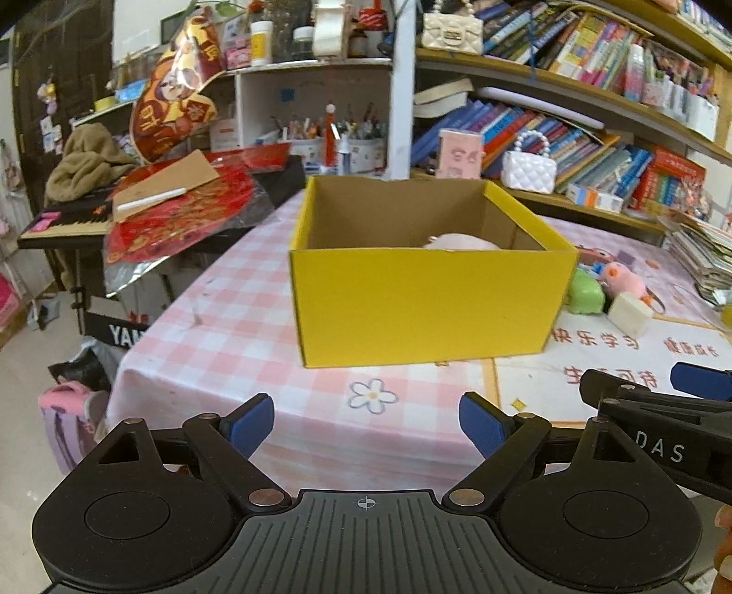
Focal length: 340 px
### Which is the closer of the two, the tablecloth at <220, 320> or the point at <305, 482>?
point at <305, 482>

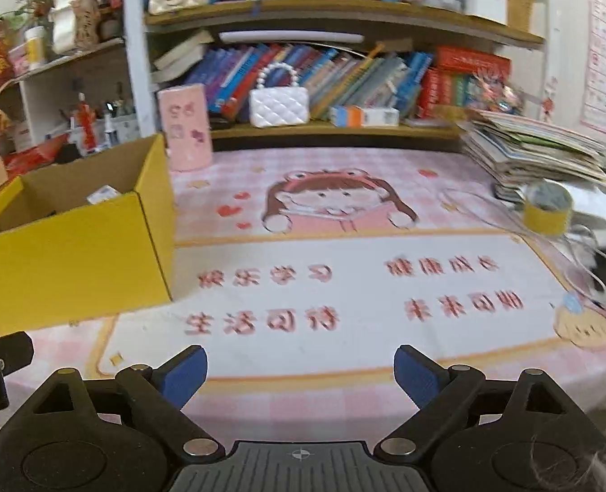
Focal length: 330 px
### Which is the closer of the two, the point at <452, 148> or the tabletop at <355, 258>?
tabletop at <355, 258>

